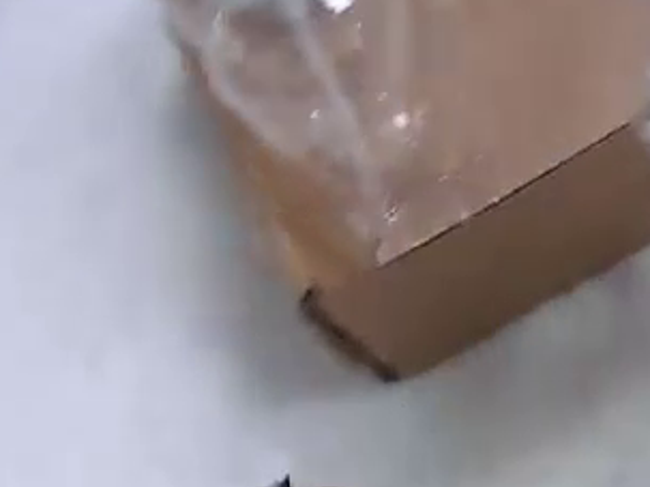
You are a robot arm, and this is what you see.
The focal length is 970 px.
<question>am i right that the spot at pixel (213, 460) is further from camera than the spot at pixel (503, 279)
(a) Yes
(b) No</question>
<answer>a</answer>
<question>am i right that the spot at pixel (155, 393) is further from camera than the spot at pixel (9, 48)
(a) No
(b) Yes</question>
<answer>a</answer>
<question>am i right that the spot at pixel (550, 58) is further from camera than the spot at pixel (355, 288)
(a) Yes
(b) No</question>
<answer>a</answer>
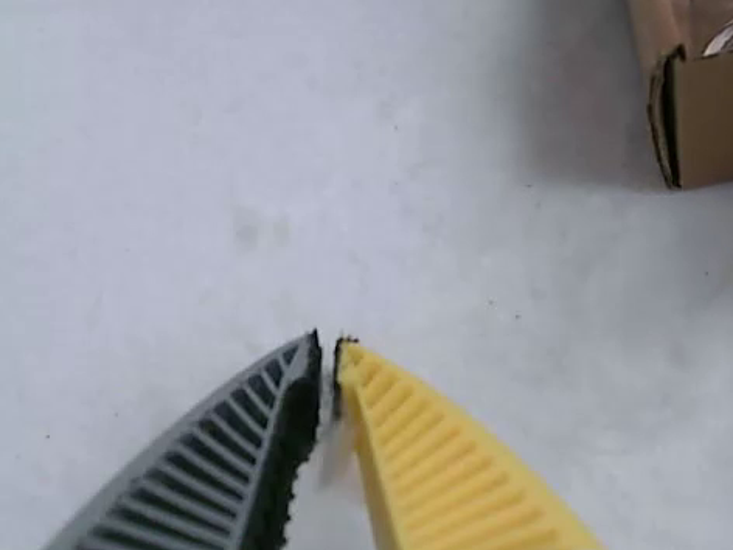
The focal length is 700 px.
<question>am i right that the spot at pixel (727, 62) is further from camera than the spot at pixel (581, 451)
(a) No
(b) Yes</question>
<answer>a</answer>
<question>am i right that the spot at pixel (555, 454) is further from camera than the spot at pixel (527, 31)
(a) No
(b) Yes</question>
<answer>a</answer>
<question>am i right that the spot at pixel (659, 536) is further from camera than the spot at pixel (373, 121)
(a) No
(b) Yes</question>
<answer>a</answer>
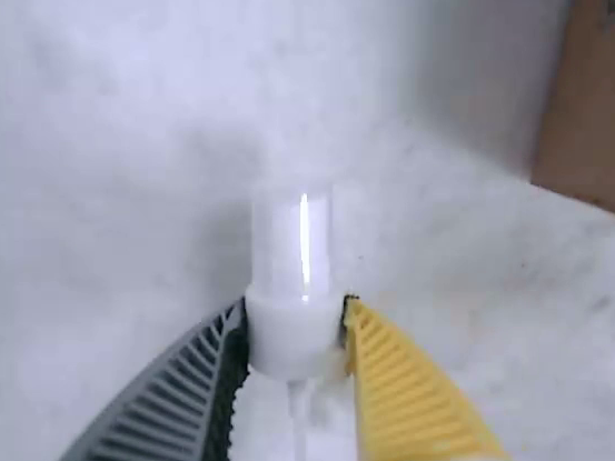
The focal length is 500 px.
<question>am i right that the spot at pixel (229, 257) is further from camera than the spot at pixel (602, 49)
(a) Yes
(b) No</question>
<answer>a</answer>
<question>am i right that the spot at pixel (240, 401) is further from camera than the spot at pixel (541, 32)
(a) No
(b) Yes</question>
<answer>b</answer>
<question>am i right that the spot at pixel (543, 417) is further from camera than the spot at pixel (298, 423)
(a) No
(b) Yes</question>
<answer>b</answer>
